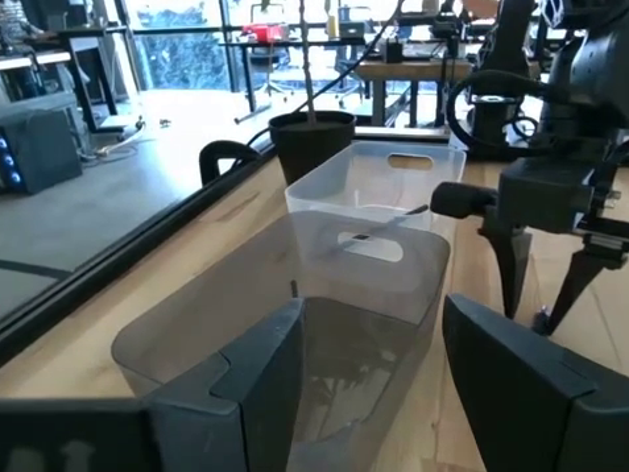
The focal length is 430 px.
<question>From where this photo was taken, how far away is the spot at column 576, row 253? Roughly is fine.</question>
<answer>Approximately 29 centimeters.</answer>
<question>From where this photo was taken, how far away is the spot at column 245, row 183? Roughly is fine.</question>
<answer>Approximately 66 centimeters.</answer>
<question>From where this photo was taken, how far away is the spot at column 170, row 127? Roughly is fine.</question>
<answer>Approximately 387 centimeters.</answer>
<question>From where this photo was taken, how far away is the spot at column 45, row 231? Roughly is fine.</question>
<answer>Approximately 235 centimeters.</answer>
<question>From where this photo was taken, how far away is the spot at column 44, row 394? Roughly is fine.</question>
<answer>Approximately 31 centimeters.</answer>
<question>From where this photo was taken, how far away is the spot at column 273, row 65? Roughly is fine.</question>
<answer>Approximately 410 centimeters.</answer>
